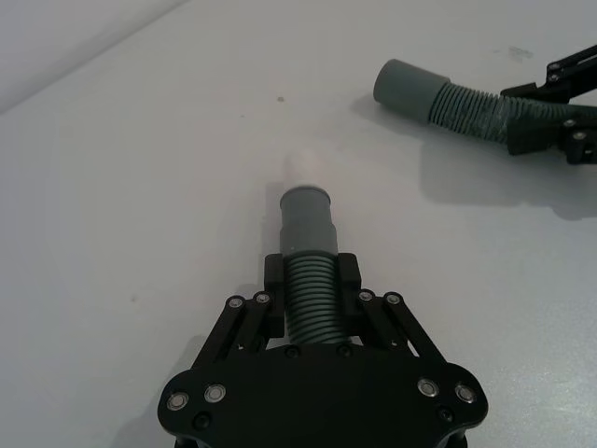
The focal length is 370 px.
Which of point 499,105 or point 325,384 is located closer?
point 325,384

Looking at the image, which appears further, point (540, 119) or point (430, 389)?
point (540, 119)

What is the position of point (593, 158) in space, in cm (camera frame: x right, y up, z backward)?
(14.4, 3.3, -17.7)

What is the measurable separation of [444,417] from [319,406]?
2.8cm

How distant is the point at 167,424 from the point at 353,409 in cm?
4.3

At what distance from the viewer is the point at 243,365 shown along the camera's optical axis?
0.316 feet

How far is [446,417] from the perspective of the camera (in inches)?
3.22

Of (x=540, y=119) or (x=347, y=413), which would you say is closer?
(x=347, y=413)

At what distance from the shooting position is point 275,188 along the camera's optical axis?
21.8 cm

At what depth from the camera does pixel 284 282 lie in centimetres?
14.2

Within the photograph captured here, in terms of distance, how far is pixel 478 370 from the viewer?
0.467 feet

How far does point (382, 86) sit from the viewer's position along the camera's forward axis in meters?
0.232

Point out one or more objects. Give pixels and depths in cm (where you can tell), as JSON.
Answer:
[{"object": "white-tipped hose", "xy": [312, 290], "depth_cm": 13.8}, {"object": "well-apart cuffs", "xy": [308, 219]}]

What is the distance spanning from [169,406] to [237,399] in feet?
0.056

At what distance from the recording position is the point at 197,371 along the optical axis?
98 mm

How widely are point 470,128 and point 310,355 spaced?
18.0 cm

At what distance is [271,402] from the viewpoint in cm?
8.5

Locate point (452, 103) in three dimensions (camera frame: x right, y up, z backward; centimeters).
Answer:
(9.1, 7.2, -21.4)
